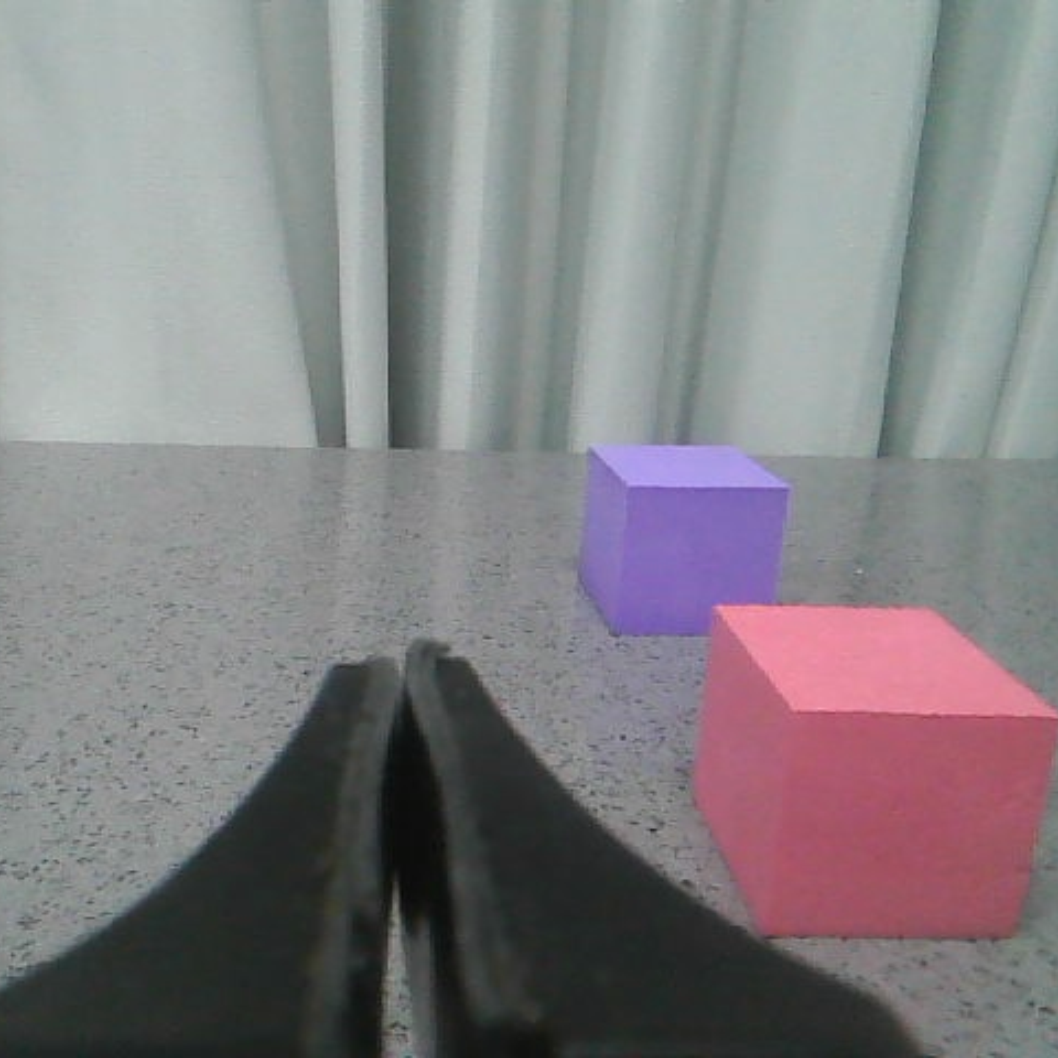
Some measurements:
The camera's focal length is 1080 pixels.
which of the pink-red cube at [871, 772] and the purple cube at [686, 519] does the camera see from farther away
The purple cube
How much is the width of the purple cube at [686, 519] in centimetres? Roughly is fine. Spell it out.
Eight centimetres
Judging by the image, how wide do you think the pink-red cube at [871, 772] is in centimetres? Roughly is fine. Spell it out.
Nine centimetres
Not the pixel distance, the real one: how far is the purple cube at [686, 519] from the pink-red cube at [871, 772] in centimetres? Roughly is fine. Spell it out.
Seventeen centimetres
